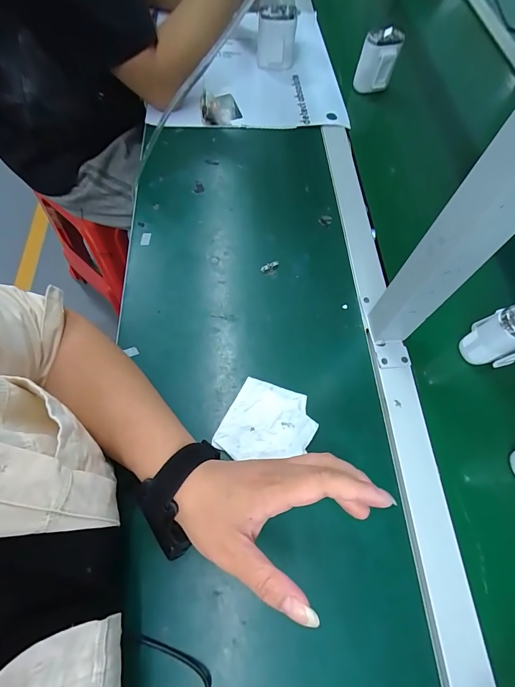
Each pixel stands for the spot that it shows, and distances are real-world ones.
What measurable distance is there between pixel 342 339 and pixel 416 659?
305mm

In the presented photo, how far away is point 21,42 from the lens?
0.528 metres

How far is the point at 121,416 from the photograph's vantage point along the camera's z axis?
0.286 metres

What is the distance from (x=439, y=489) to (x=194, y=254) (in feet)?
1.304

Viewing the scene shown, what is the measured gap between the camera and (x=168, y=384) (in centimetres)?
37.4

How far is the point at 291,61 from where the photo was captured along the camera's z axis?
0.623m

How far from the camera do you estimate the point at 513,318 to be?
350 mm

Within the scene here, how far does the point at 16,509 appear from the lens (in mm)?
180

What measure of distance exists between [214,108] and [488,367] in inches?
23.51

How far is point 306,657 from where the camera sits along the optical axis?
284 millimetres

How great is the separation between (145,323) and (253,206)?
0.231 meters

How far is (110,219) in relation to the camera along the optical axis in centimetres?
78.8

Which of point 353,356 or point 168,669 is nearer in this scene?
point 168,669

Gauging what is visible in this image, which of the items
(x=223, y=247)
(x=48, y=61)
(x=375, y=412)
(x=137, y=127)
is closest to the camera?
(x=375, y=412)

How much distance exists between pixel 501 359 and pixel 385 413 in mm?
148

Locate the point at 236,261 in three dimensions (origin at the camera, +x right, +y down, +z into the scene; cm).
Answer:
(-2.8, -11.0, 45.4)

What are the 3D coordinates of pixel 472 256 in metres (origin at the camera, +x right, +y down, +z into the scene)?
(0.172, -0.069, 0.271)

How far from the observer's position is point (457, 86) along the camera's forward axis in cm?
85.1

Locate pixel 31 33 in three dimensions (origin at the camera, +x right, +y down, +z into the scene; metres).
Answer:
(-0.333, -0.458, 0.500)

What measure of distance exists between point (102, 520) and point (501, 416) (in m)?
0.438

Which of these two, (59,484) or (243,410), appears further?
(243,410)

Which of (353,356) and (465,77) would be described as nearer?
(353,356)

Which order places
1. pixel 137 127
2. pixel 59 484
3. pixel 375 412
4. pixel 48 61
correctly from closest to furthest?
pixel 59 484 → pixel 375 412 → pixel 48 61 → pixel 137 127
